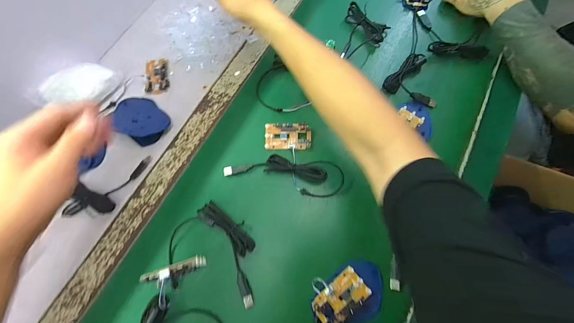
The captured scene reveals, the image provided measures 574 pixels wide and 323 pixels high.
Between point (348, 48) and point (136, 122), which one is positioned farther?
point (348, 48)

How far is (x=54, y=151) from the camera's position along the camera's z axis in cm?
23.2

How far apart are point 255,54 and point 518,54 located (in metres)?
0.495

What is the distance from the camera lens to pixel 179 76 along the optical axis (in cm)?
47.3

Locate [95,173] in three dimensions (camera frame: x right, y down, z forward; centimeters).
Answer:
(-33.1, 2.1, 42.1)

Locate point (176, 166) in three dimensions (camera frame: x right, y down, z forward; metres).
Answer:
(-0.189, 0.008, 0.417)

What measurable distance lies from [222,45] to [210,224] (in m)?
0.349

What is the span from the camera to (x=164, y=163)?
41.9cm

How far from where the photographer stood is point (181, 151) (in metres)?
0.425

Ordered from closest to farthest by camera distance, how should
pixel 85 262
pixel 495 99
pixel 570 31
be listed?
1. pixel 85 262
2. pixel 495 99
3. pixel 570 31

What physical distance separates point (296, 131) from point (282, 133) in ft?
0.085

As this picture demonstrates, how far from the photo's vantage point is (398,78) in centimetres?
45.5

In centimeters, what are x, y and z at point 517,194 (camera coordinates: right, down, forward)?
(55.8, 8.1, 59.1)

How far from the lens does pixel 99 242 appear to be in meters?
0.381

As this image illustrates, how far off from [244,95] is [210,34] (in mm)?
164

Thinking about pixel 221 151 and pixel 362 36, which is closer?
pixel 221 151

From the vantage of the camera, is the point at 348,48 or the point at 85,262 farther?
the point at 348,48

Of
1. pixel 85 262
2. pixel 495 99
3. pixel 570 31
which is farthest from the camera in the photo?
pixel 570 31

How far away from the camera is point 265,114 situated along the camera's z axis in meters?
0.440

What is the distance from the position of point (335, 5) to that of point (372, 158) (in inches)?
16.59

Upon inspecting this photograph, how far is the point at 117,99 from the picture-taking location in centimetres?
46.1

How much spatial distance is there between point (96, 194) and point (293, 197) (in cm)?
32.5

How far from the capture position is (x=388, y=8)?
52.8cm
